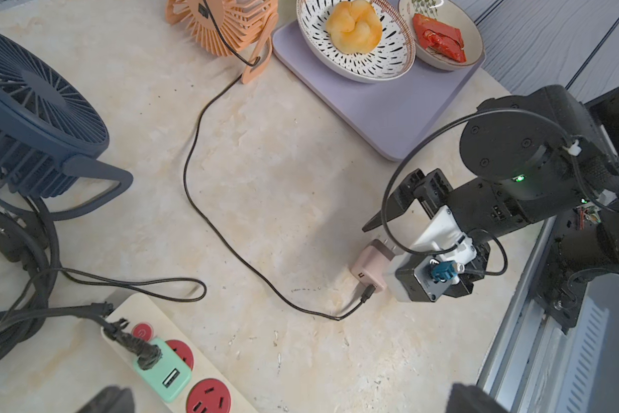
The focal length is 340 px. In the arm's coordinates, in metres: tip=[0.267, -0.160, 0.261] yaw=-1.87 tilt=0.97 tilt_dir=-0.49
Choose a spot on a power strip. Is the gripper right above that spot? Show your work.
Power strip: pixel (210, 407)
Spot straight below the gripper: (211, 391)
Offset right in the picture ≈ 0.000 m
Offset up in the picture ≈ -0.011 m
Picture right, in the arm's axes = (cos(yaw), sin(yaw)) = (cos(-1.87), sin(-1.87)) = (-0.295, -0.956)
Picture up, in the arm's axes = (-sin(yaw), cos(yaw)) = (0.956, -0.295)
Move = offset right × picture right + offset up × picture up = 0.000 × (-0.295, -0.956) + (-0.011) × (0.956, -0.295) = (-0.011, 0.003) m
Goal = tip + move = (0.267, -0.160) + (-0.011, 0.003) = (0.256, -0.157) m
Distance to move = √((-0.011)² + 0.003²) = 0.011 m
Lined up (within 0.02 m)? 0.011 < 0.02, so yes
